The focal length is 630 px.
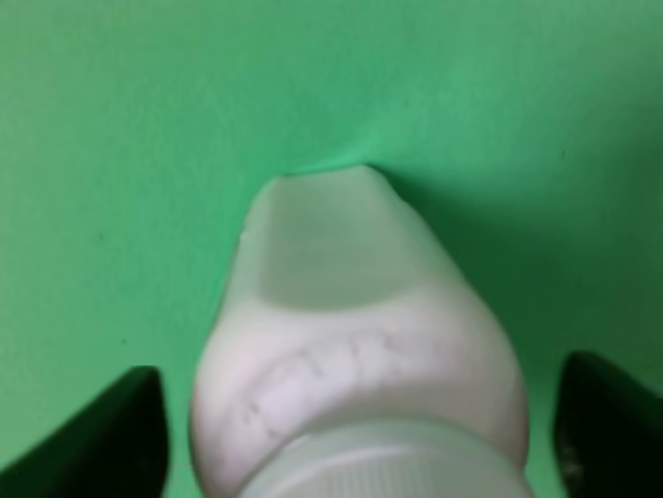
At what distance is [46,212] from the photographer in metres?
0.173

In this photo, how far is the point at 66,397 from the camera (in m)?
0.186

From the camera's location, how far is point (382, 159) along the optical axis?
170 mm

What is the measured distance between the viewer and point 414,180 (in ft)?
0.562

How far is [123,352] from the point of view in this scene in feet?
0.601
